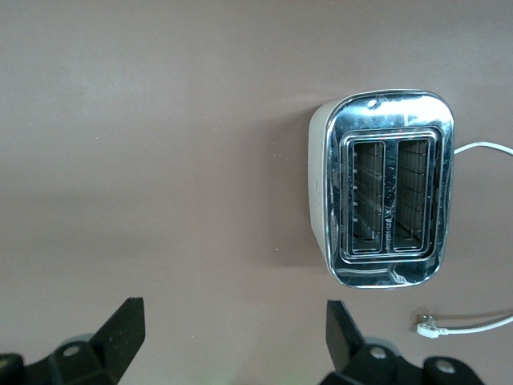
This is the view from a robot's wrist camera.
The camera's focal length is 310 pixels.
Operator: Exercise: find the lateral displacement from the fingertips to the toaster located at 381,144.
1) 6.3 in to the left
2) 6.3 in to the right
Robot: 2) 6.3 in to the right
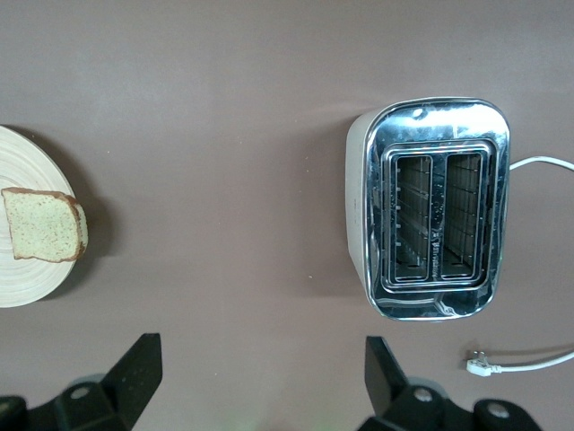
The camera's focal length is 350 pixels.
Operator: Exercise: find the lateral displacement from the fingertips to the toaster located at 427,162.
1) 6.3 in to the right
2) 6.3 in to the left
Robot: 1) 6.3 in to the right
